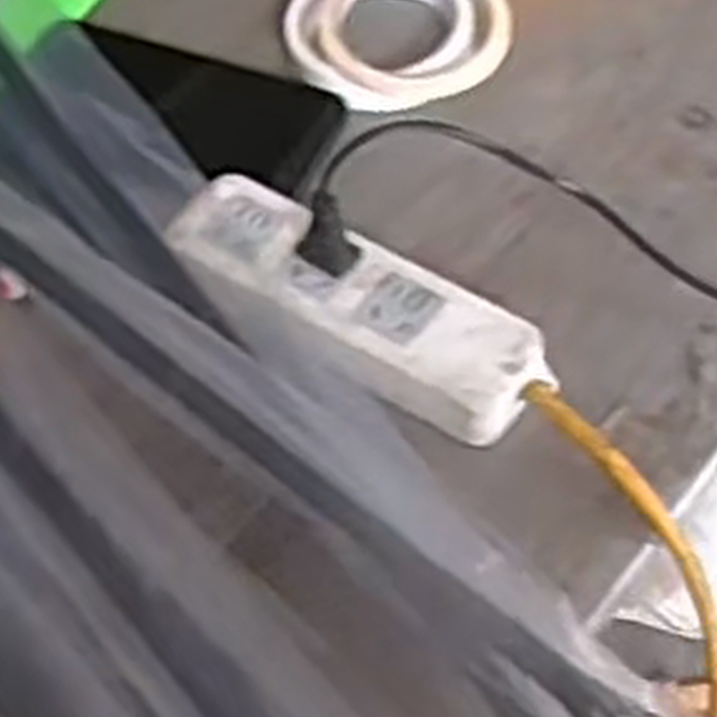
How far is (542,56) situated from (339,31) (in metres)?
0.100

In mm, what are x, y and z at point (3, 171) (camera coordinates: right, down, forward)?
(-162, -86, 693)

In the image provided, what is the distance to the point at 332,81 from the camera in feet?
2.389

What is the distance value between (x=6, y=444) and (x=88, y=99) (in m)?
0.191

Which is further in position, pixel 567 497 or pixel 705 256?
pixel 705 256

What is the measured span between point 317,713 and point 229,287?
18.8cm

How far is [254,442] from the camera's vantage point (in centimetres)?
57.6

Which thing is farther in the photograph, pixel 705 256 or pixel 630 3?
pixel 630 3

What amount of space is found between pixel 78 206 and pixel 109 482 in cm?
14.4

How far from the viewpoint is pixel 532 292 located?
662 millimetres

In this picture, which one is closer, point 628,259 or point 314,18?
point 628,259

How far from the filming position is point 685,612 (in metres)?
1.361

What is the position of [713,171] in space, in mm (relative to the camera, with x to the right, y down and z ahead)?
(164, -87, 694)

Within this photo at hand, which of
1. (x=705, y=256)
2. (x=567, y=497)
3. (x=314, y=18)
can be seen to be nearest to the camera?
(x=567, y=497)

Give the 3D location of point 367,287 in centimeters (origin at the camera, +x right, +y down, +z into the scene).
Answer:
(0.4, -3.0, 63.3)

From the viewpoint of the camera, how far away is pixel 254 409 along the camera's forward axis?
0.581 metres

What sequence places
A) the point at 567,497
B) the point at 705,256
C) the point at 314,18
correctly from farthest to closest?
the point at 314,18
the point at 705,256
the point at 567,497

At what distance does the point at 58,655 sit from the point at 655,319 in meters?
0.289

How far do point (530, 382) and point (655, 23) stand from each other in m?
0.240

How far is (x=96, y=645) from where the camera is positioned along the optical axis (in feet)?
1.731

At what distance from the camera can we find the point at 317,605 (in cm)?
58.1

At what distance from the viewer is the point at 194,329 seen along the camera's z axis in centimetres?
61.3

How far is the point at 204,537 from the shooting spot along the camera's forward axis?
581 millimetres
